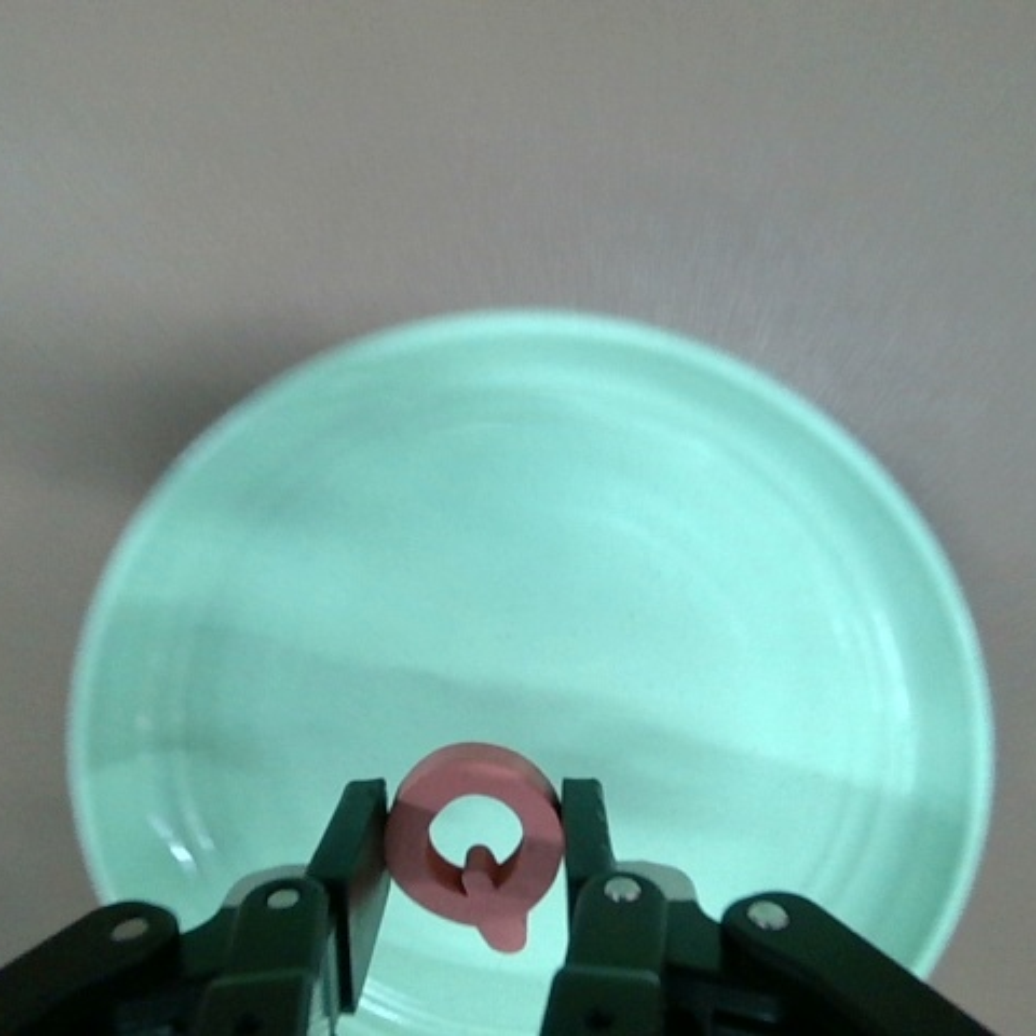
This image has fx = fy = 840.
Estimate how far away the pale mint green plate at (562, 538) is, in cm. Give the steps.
Real size ≈ 18.5 cm
Opposite edges: (96, 601), (979, 658)
Size in the image = √((979 − 96)² + (658 − 601)²) = 885 px
Depth = focal length × real size ÷ size in the image = 840 × 18.5 ÷ 885 = 17.6 cm
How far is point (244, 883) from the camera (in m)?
0.127
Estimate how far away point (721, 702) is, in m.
0.192
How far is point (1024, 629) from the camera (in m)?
0.193
